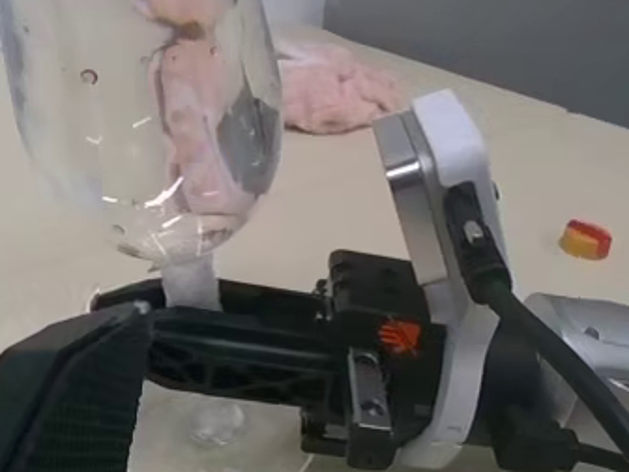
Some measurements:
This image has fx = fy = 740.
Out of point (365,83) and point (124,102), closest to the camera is point (124,102).
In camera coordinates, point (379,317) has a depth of 20.8 centimetres.
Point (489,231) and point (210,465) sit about 14.0 centimetres from each other.
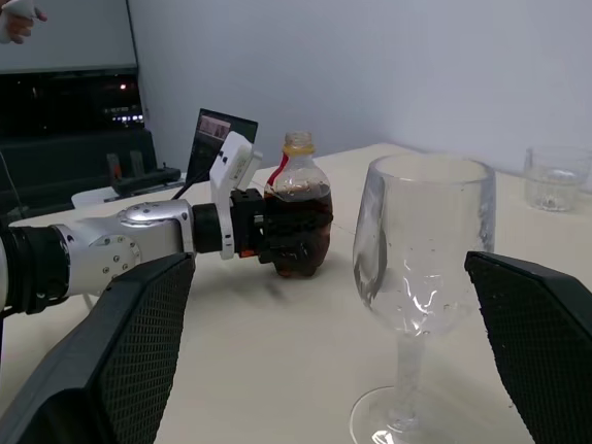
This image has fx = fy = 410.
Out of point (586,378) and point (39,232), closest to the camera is point (586,378).
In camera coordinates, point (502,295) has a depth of 8.7 centimetres.
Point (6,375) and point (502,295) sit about 36.9 centimetres from each other.
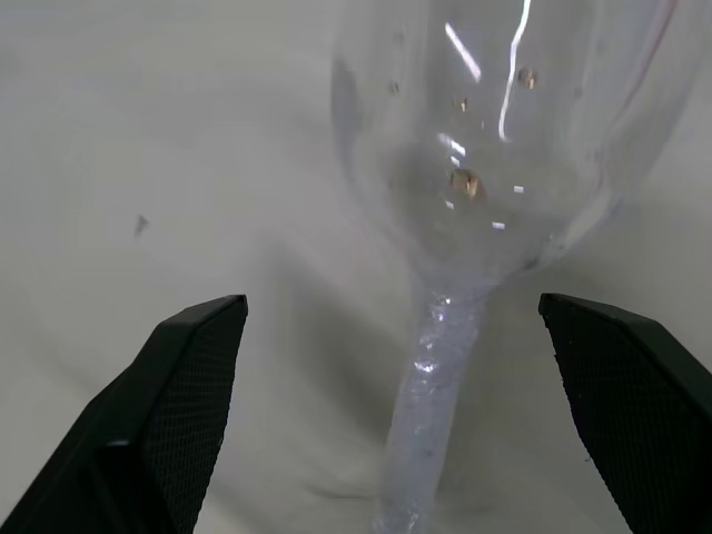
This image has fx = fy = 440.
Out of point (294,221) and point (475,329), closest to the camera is point (475,329).
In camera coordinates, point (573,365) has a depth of 8.9 centimetres.
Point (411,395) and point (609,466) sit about 5.6 centimetres from each other.
